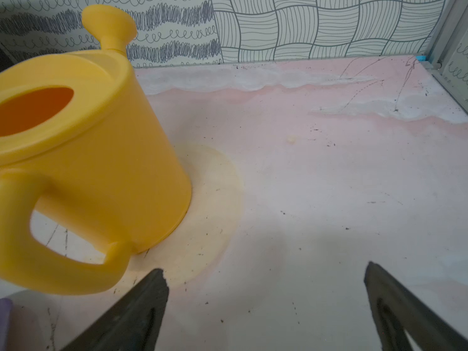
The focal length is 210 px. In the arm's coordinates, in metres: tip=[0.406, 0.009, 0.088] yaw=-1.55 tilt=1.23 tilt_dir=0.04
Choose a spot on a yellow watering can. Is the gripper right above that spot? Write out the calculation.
Yellow watering can: pixel (68, 145)
Where the gripper would land: (269, 313)
Offset right in the picture ≈ -0.092 m
Offset up in the picture ≈ 0.043 m
Picture right, in the arm's axes = (cos(yaw), sin(yaw)) = (cos(-1.55), sin(-1.55)) = (0.021, -1.000)
Picture up, in the arm's axes = (-sin(yaw), cos(yaw)) = (1.000, 0.021)
Move = offset right × picture right + offset up × picture up = -0.092 × (0.021, -1.000) + 0.043 × (1.000, 0.021) = (0.041, 0.093) m
Target = tip + move = (0.406, 0.009) + (0.041, 0.093) = (0.447, 0.102) m
Length of the move = √(0.041² + 0.093²) = 0.102 m
Lined up (within 0.02 m)? 0.102 ≥ 0.02, so no
